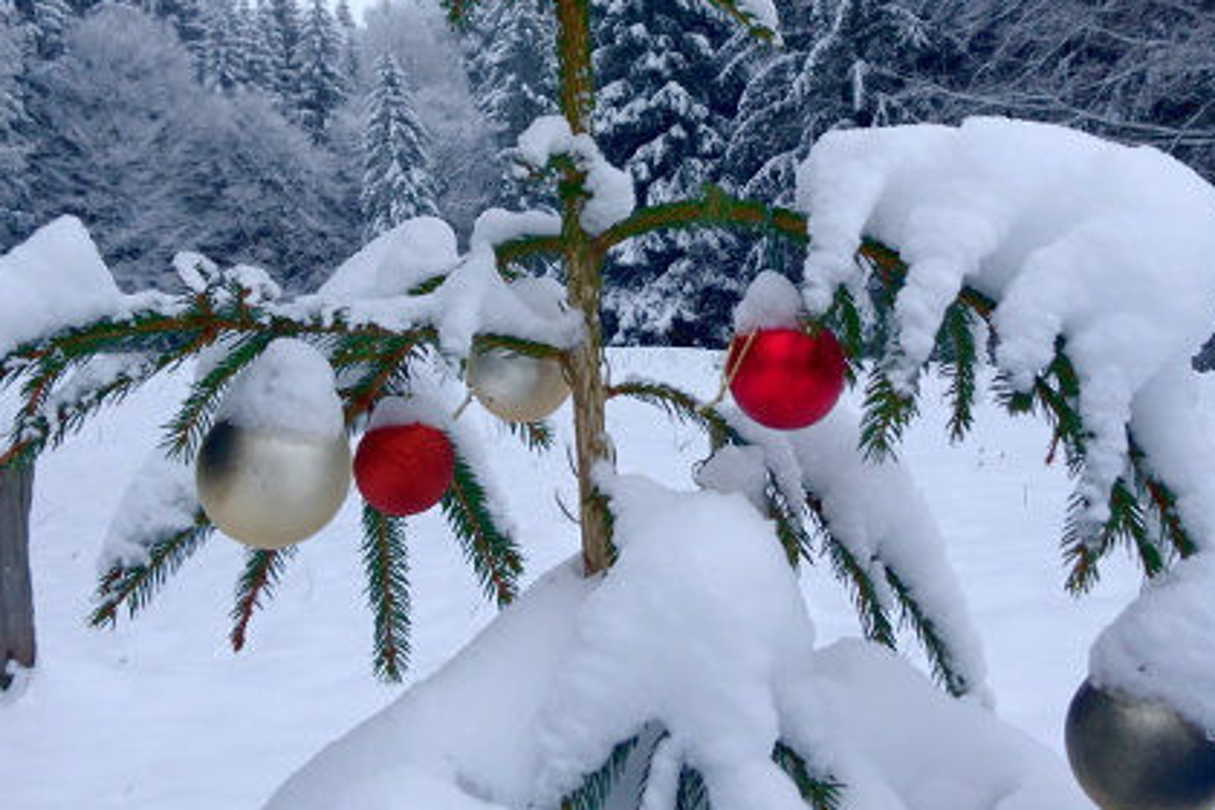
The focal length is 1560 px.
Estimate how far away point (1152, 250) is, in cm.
69.4
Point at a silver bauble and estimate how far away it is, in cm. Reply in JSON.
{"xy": [1147, 759], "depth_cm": 68.6}
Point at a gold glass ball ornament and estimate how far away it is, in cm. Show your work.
Position in the image: (276, 452)
Endpoints: (253, 548), (299, 342)
Apparent size = sqrt((299 - 253)^2 + (548 - 342)^2) = 211 px
Physical size: about 9.7 cm
Distance = focal length * physical size / apparent size = 1560 * 9.7 / 211 = 71.7 cm
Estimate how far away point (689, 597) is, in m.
0.751
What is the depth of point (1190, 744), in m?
0.679
